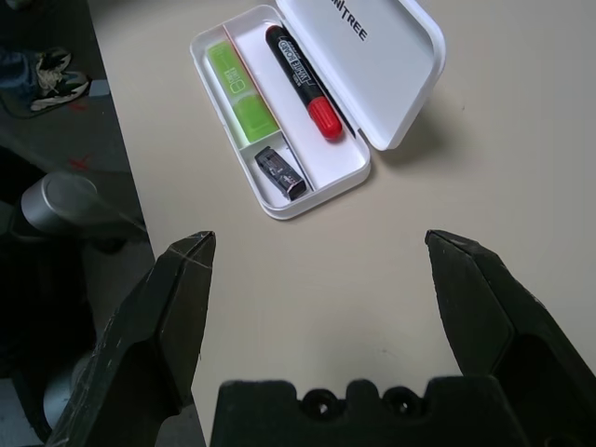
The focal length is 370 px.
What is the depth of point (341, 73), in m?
0.28
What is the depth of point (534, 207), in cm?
24.0
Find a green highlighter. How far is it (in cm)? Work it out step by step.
Position in the image: (251, 111)
Endpoints: (227, 97), (253, 84)
Size in pixels = sqrt((253 - 227)**2 + (97 - 84)**2) = 29 px
Real size ~ 2.4 cm
Depth = focal length * real size / size in pixels = 370 * 2.4 / 29 = 30.6 cm
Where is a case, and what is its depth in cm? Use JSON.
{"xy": [375, 53], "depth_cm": 24.0}
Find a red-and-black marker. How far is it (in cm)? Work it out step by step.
Position in the image: (284, 47)
Endpoints: (295, 88), (316, 76)
Size in pixels = sqrt((316 - 295)**2 + (88 - 76)**2) = 24 px
Real size ~ 1.9 cm
Depth = focal length * real size / size in pixels = 370 * 1.9 / 24 = 29.3 cm
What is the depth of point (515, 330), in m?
0.07
